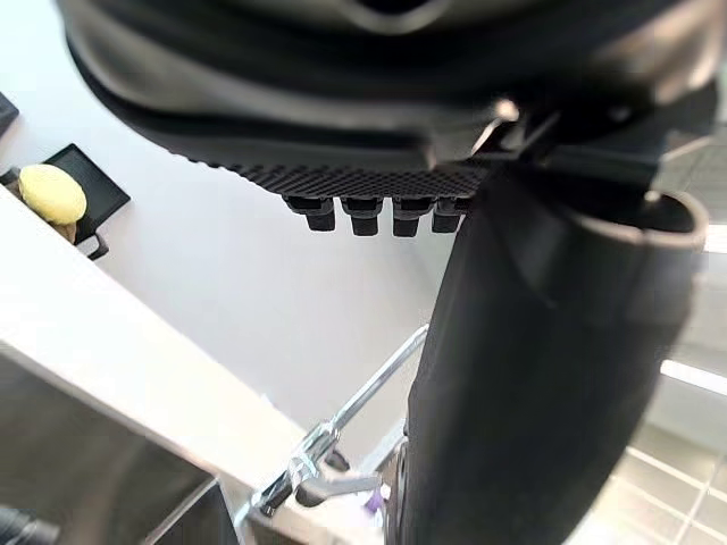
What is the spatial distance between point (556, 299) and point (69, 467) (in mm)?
447

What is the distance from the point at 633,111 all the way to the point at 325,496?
0.449 m

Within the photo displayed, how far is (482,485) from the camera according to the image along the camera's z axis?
0.060 metres

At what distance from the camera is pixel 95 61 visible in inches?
1.66

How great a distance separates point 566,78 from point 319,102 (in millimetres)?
30

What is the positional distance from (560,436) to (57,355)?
49.2 cm

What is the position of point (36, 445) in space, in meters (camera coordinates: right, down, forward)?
(-0.306, 0.139, 0.296)

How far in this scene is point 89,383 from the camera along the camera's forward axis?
37.1 centimetres

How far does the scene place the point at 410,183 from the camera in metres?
0.066

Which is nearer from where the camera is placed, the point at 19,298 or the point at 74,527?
the point at 74,527

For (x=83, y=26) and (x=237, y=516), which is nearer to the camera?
(x=83, y=26)

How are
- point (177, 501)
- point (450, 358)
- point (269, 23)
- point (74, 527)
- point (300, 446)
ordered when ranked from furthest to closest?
1. point (300, 446)
2. point (177, 501)
3. point (74, 527)
4. point (450, 358)
5. point (269, 23)

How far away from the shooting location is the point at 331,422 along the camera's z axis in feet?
1.581

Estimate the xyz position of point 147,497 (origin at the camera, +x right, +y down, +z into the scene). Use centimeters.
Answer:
(-25.2, 22.5, 36.6)

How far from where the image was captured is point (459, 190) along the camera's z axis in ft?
0.220

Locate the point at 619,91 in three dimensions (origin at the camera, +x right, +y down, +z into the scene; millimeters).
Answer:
(29, -24, 41)

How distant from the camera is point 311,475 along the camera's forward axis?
41.8cm

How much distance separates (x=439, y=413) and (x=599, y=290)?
0.116 feet

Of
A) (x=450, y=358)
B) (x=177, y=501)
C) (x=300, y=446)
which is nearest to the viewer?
(x=450, y=358)

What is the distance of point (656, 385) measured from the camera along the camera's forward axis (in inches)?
1.94

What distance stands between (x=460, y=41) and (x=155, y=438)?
453 millimetres

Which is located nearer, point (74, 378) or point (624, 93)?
point (624, 93)

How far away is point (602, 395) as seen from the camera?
49mm
